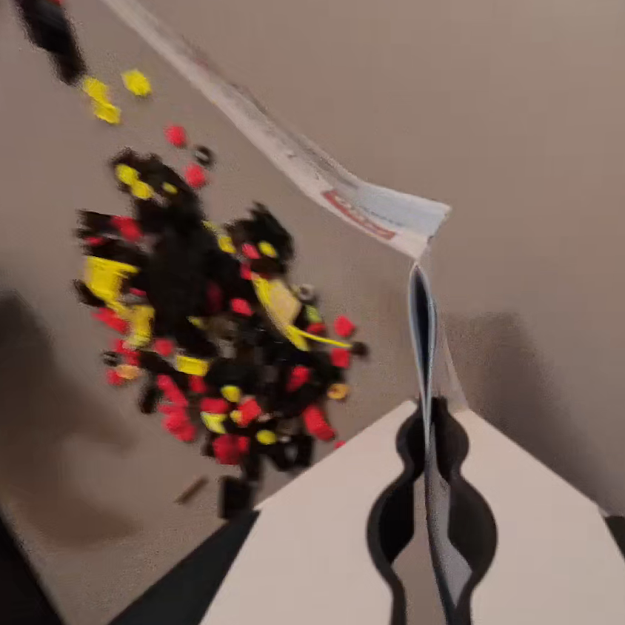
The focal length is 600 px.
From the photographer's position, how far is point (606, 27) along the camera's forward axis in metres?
0.214

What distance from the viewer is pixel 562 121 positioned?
0.222 metres

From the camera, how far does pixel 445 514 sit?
0.249 meters

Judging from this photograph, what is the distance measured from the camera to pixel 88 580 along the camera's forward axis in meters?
0.399

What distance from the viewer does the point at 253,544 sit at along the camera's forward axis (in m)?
0.086

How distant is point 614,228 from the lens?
21.0cm

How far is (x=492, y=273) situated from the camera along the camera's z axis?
0.237 metres

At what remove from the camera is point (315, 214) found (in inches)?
11.29

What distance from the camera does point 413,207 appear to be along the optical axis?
0.474ft
